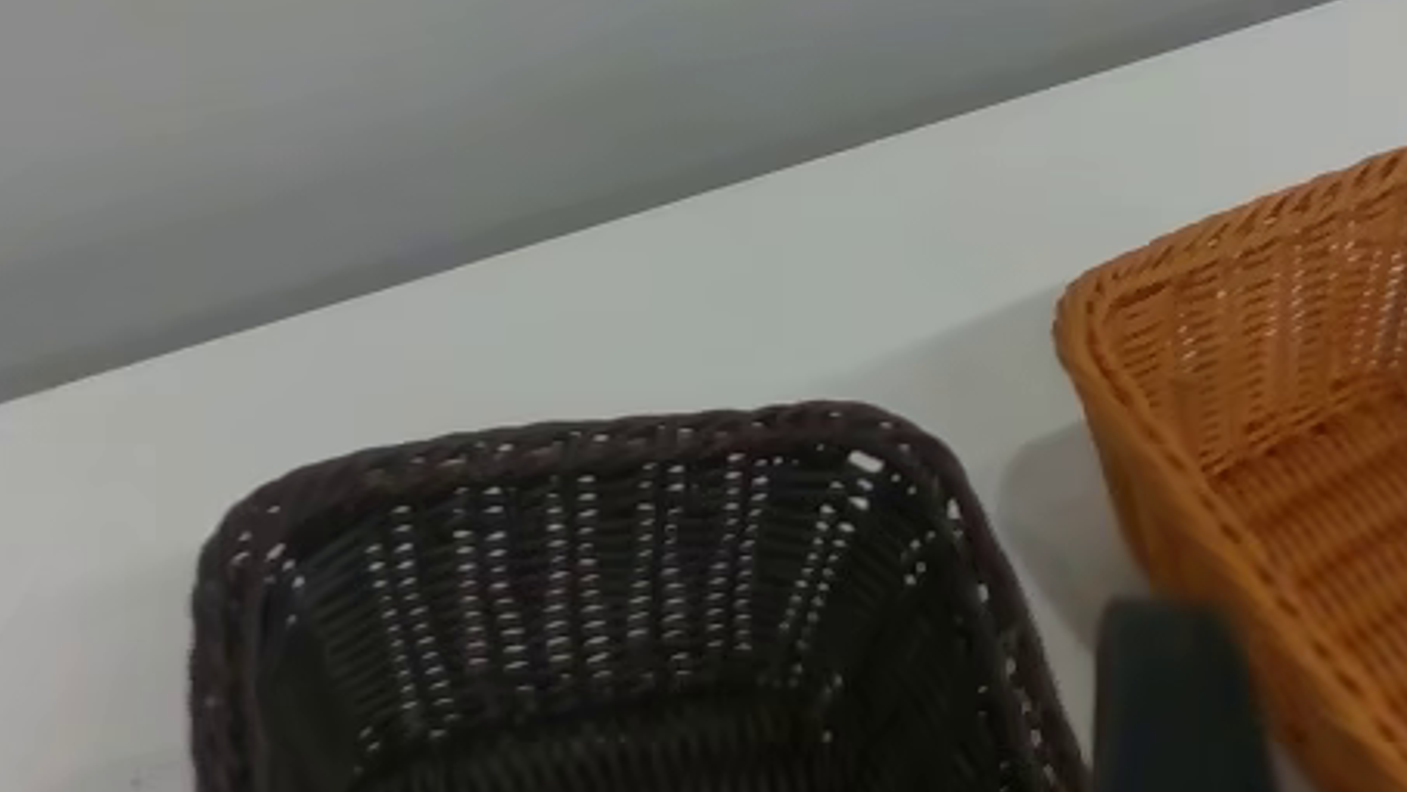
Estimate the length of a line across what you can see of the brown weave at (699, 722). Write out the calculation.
Physical size ≈ 20.8 cm
Endpoints: (194, 722), (1063, 722)
Size in pixels = 1063 - 194 = 869 px
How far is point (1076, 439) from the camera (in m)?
0.677
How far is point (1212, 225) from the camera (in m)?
0.624
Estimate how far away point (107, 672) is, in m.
0.574
